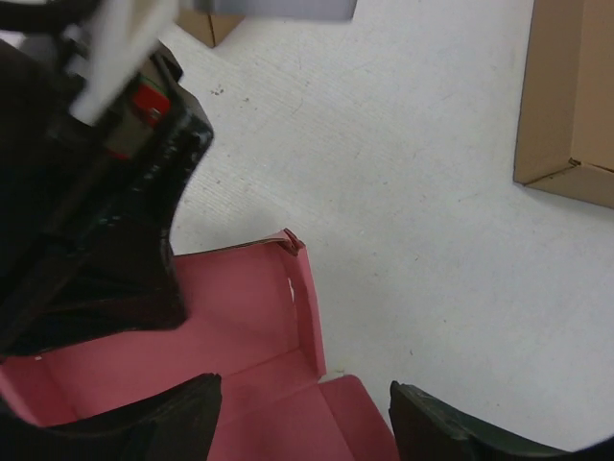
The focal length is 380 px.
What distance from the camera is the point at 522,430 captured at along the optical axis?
32.5 cm

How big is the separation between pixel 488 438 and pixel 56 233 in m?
0.113

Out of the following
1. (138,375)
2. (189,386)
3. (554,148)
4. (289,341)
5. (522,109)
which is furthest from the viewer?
(522,109)

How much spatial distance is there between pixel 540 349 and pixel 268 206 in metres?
0.272

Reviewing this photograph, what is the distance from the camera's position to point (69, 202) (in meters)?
0.092

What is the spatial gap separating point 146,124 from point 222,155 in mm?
223

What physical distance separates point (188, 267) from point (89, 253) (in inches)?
3.84

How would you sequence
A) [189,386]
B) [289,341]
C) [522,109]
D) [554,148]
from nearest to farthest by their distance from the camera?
[189,386] < [289,341] < [554,148] < [522,109]

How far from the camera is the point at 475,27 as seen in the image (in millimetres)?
348

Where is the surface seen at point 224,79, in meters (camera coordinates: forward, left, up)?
(0.315, 0.067, 0.126)

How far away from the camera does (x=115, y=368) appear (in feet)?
0.698

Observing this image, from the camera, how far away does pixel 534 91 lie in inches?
12.74

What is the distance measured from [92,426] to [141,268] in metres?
0.078

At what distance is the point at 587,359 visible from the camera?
33.8 cm

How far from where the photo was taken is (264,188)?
31.3cm

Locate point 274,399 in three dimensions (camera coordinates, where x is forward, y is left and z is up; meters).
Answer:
(0.230, 0.018, -0.104)

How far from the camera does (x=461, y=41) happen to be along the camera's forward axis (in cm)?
34.6

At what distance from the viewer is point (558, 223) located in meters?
0.344

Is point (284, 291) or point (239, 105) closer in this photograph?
point (284, 291)

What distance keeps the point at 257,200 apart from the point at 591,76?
274mm

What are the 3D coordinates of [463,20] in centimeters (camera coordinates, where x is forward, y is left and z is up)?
(34.8, -14.8, 19.4)

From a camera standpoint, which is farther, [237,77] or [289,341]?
[237,77]

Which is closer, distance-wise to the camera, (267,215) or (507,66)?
(267,215)
